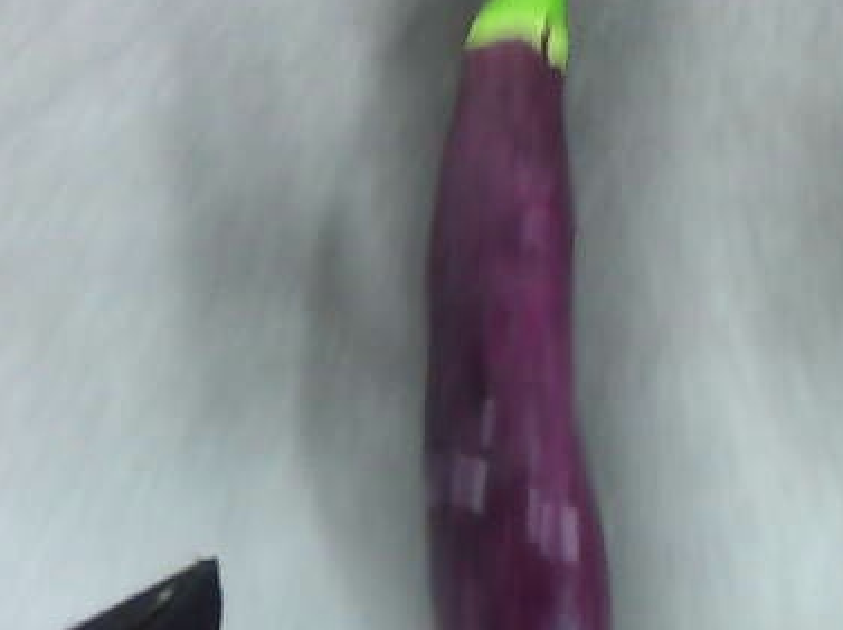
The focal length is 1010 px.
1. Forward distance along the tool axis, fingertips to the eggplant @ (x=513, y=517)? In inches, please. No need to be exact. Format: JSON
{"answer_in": 3}
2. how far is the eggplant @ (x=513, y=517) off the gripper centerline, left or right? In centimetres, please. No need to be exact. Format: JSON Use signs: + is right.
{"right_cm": -1}
